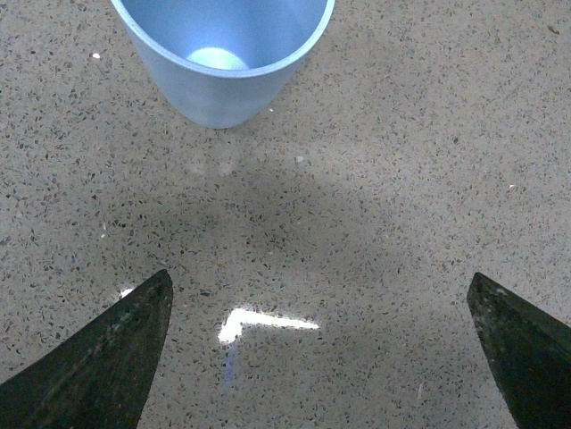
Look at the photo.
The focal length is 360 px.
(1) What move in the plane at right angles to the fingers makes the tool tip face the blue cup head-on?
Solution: Left by 5.1 cm, then up by 4.4 cm
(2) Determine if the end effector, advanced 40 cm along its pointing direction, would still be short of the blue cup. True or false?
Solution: False
